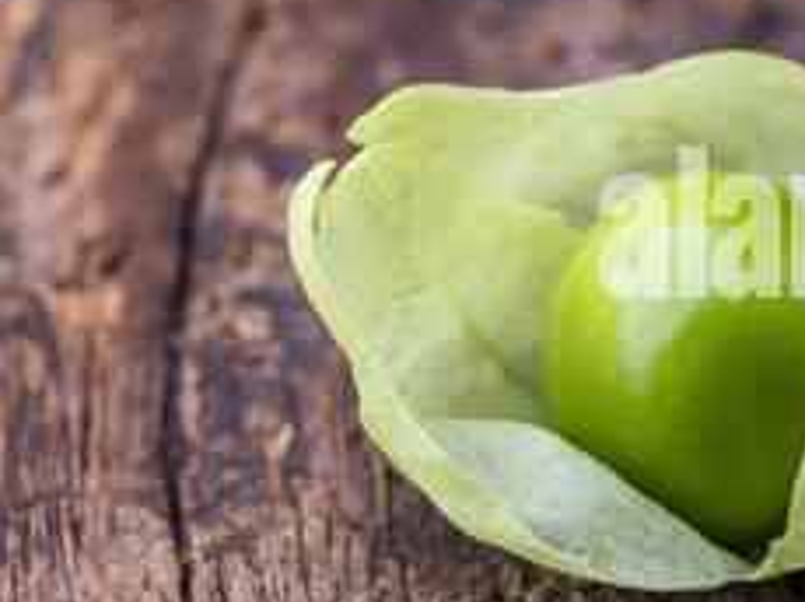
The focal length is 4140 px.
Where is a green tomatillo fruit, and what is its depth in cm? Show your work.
Location: (701, 344)
Edges: (684, 516), (719, 173)
Apparent size = sqrt((719 - 684)^2 + (516 - 173)^2) = 345 px
True size ≈ 2.2 cm
Distance = focal length * true size / apparent size = 4140 * 2.2 / 345 = 26.4 cm
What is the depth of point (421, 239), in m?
0.27
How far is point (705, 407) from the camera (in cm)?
26.5
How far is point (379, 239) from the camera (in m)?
0.27
